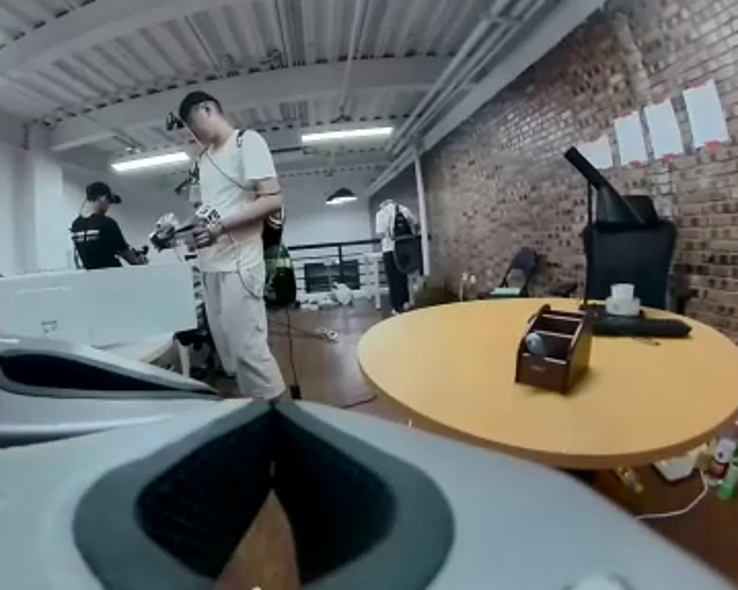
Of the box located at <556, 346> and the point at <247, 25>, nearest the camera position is the box located at <556, 346>.
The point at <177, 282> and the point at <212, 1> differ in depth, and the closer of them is the point at <177, 282>.
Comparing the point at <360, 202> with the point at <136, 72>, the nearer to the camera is the point at <136, 72>.
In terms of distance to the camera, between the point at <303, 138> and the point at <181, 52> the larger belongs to the point at <303, 138>.
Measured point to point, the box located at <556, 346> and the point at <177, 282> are one hundred eleven centimetres apart.
